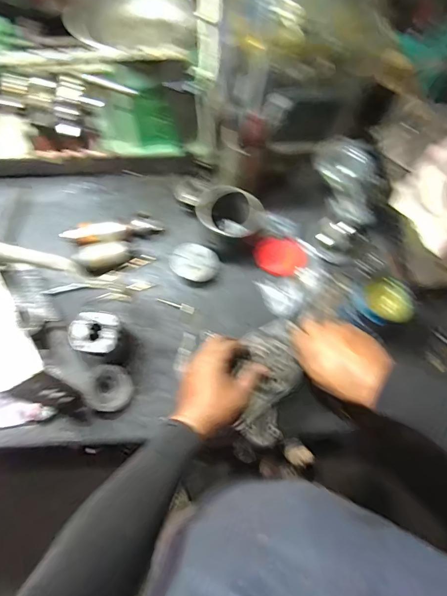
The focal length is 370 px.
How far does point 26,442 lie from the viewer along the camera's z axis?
2.136 feet

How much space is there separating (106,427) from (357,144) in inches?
30.64

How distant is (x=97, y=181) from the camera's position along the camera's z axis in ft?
2.918

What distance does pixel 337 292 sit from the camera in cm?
75.7

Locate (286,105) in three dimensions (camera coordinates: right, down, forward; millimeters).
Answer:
(108, -340, 630)

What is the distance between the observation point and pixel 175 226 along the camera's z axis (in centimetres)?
79.4

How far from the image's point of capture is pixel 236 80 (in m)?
0.601

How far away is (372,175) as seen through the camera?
0.778m

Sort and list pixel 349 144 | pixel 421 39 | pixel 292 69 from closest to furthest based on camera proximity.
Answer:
pixel 292 69 < pixel 349 144 < pixel 421 39

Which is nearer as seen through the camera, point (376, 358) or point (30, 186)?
point (376, 358)

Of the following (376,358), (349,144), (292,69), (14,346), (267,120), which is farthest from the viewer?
(349,144)

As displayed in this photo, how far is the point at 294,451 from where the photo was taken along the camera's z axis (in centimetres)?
65.5

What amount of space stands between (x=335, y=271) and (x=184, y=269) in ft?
0.990

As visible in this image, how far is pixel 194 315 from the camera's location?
0.733m

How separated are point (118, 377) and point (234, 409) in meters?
0.256

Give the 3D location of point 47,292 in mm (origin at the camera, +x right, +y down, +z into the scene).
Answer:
(-345, -15, 702)

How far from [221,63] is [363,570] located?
651mm

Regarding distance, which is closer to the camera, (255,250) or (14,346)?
(14,346)

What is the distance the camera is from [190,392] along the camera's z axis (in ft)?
1.696

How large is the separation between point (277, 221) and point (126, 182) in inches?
15.40

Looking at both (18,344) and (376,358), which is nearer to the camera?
(18,344)

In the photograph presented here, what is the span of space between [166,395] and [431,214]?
573 mm

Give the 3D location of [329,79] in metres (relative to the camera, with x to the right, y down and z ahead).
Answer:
(0.225, -0.472, 0.776)
